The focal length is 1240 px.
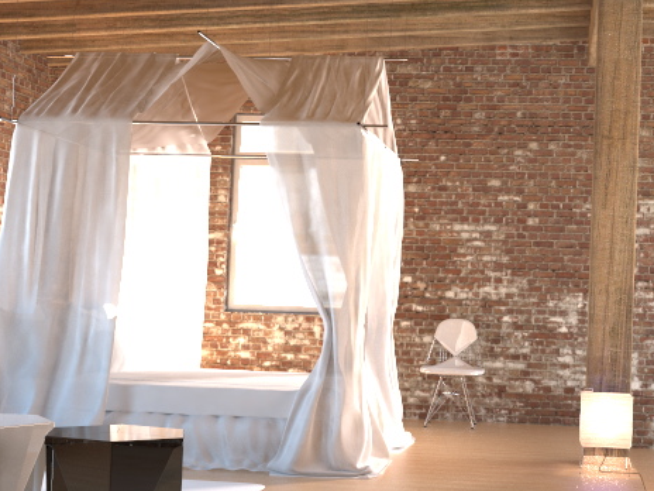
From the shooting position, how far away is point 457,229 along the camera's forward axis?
35.8ft

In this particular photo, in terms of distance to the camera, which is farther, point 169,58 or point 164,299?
point 164,299

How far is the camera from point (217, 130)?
9.37 metres

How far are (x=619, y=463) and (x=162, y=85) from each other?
12.8 feet

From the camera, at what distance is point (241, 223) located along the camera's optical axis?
11370 millimetres

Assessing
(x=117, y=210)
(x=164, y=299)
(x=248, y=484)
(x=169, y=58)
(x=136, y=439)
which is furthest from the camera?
(x=164, y=299)

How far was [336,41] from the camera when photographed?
11141 millimetres

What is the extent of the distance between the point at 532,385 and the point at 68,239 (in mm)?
4657

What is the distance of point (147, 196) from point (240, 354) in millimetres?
2155

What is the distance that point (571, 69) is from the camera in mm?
10808

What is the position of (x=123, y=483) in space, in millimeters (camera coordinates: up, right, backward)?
(-911, -773, -4819)

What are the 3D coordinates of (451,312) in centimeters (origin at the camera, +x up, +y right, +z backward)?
(-59, 111, -1090)

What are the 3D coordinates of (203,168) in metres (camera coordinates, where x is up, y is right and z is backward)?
(0.59, -0.94, -9.58)

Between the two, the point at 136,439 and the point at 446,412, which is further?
the point at 446,412

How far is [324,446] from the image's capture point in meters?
7.37

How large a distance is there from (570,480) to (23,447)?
11.6 ft

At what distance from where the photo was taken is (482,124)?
35.8 ft

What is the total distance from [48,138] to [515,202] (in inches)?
178

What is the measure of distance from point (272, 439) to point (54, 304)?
1604 millimetres

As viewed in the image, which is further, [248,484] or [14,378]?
[14,378]

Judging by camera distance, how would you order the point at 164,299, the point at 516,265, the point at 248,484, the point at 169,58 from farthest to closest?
the point at 516,265 > the point at 164,299 > the point at 169,58 > the point at 248,484

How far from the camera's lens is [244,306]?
37.1 ft

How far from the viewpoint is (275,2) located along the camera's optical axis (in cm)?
943
